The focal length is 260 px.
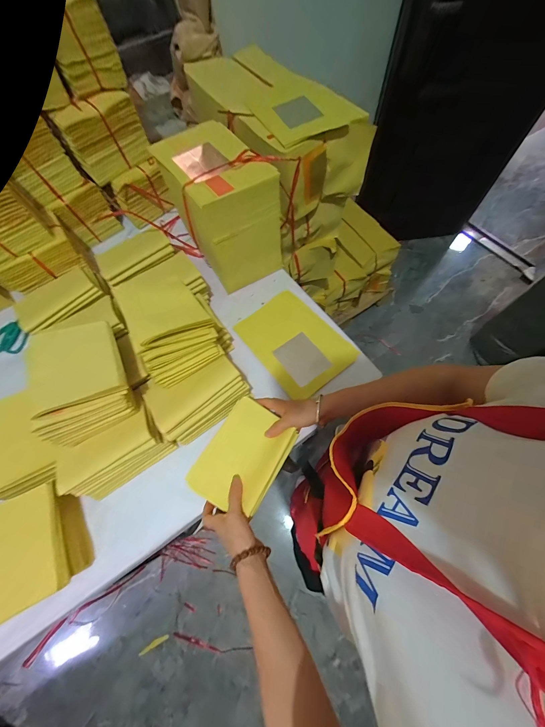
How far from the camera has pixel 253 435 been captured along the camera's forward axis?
1.614 ft

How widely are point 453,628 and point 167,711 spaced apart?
5.240 feet

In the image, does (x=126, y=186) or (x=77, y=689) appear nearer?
(x=126, y=186)

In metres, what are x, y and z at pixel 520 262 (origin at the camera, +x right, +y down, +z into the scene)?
(1.742, -0.709, 1.833)

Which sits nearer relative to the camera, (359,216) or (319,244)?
(319,244)

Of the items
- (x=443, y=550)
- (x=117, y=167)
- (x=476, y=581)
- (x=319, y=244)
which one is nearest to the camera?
(x=476, y=581)

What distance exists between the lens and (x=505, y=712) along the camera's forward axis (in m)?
0.12

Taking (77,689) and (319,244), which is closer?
(319,244)

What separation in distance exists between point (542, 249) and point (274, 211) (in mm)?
2578

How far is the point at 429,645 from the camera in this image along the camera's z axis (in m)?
0.15

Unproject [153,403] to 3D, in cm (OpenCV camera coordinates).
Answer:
(-21.3, 7.2, 46.6)

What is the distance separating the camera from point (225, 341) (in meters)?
0.55

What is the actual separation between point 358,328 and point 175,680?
74.45 inches

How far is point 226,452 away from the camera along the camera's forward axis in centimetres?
47.8

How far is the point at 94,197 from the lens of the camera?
0.67m

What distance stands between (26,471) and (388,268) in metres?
1.63

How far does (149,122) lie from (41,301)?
28.65 inches

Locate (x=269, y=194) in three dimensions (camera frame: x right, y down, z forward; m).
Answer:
(-0.005, -0.320, 0.495)

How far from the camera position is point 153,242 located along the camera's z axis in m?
0.60

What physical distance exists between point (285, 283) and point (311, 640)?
1370 millimetres

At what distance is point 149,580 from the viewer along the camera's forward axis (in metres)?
1.14

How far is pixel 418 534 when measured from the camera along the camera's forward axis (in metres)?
0.19

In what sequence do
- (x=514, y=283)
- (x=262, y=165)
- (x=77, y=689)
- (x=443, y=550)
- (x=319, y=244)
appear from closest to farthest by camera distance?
1. (x=443, y=550)
2. (x=262, y=165)
3. (x=319, y=244)
4. (x=77, y=689)
5. (x=514, y=283)
